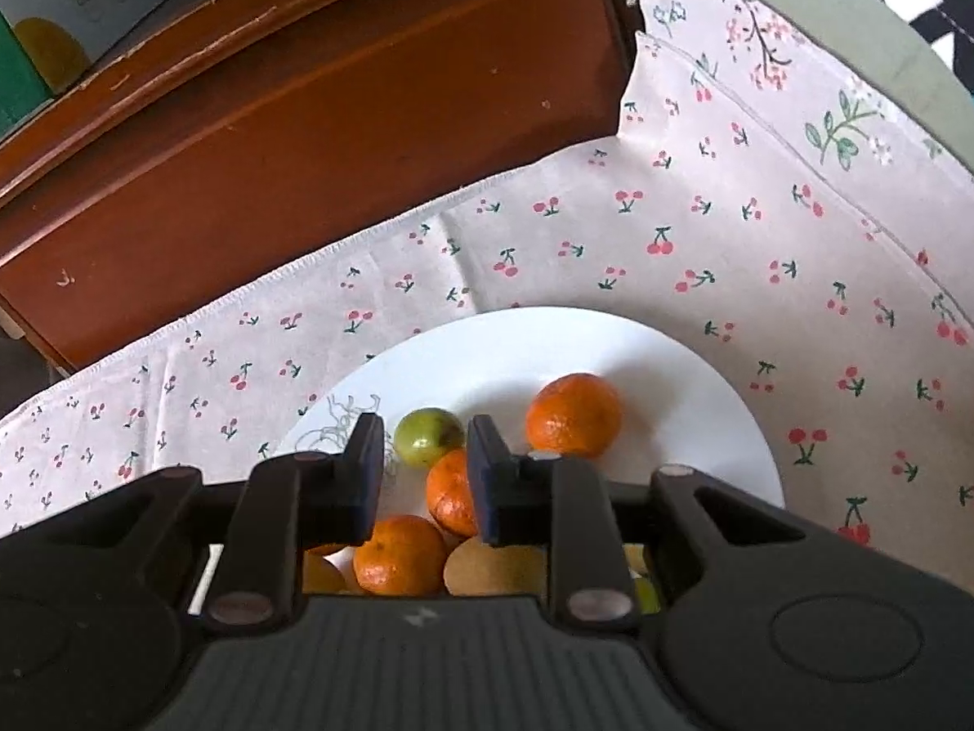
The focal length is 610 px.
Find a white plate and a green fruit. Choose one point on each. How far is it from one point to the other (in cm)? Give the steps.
White plate: at (484, 365), depth ≈ 24.7 cm
Green fruit: at (429, 431), depth ≈ 21.7 cm
Offset across the image ≈ 3.1 cm
Depth offset = 24.7 − 21.7 = 3.0 cm
Total distance = √(offset across the image² + depth offset²) = √(3.1² + 3.0²) = 4.3 cm
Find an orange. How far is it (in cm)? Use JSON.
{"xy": [574, 416], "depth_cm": 19.0}
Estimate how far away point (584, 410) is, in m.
0.190
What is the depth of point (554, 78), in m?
0.310
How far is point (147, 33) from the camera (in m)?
0.265
